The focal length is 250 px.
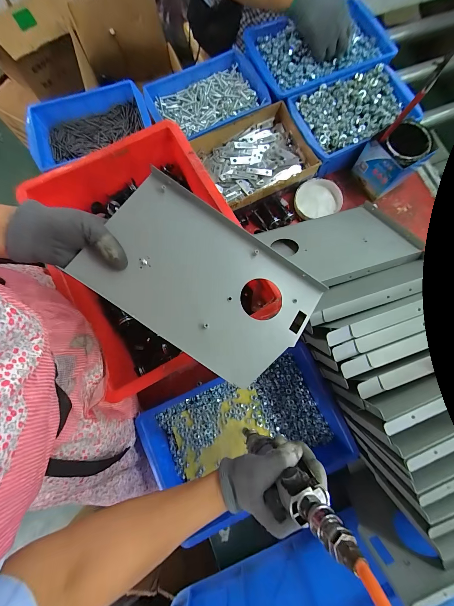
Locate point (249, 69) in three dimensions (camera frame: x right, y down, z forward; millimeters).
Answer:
(55, -559, 596)

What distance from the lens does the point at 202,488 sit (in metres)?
0.29

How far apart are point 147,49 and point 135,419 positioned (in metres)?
1.39

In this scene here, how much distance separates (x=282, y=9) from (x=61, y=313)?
2.608 ft

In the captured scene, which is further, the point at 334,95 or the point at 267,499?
the point at 334,95

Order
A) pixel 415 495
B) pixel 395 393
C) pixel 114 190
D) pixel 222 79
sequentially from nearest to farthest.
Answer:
pixel 415 495, pixel 395 393, pixel 114 190, pixel 222 79

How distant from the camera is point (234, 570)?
0.42m

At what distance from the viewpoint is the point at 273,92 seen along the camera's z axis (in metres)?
0.56

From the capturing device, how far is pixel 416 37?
28.59 inches

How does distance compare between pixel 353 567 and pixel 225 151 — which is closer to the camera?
pixel 353 567

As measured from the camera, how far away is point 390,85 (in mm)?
556

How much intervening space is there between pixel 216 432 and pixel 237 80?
0.79 m

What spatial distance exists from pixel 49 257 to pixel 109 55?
131.8 centimetres

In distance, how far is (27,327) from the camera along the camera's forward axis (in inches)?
6.76

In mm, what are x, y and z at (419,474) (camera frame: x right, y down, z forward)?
(209, 186, 270)

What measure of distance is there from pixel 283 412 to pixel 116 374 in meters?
0.31

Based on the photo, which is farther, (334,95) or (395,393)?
(334,95)

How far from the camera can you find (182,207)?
322 millimetres

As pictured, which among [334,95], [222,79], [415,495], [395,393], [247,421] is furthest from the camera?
[222,79]

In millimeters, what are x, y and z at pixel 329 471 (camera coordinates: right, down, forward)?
(155, 255, 376)

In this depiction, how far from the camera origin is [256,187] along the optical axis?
55.2 centimetres

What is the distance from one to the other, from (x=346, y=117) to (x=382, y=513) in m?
0.74

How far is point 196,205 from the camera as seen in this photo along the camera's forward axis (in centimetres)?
32.2
